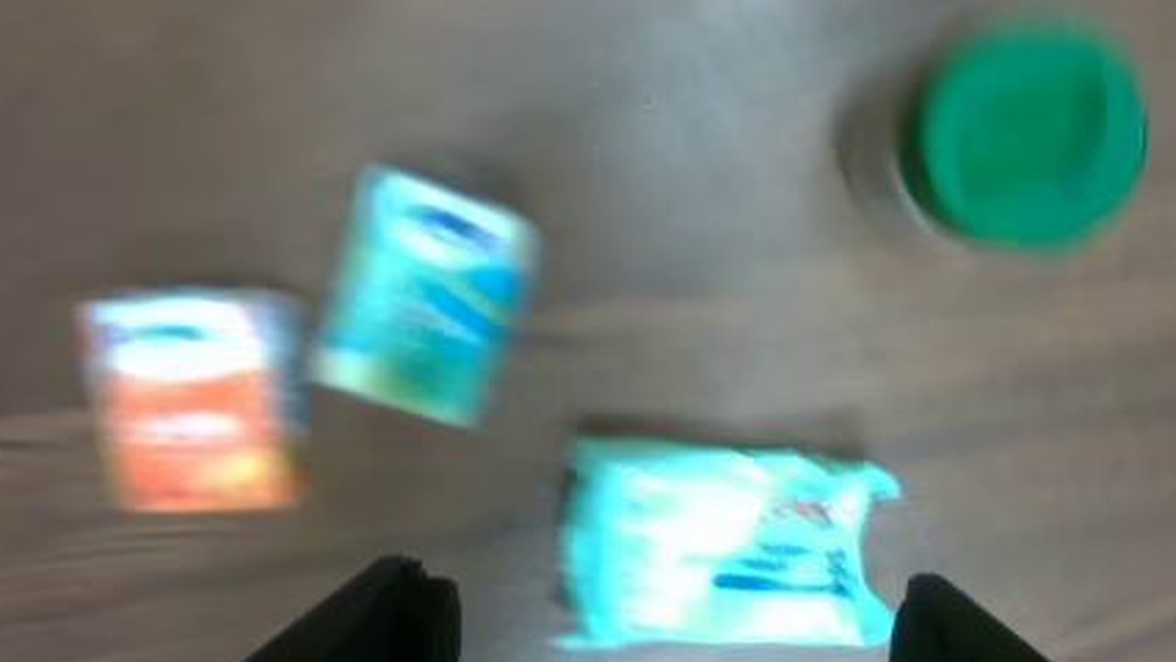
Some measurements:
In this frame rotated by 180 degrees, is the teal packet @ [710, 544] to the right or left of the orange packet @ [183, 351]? left
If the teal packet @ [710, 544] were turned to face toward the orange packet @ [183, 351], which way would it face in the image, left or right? left
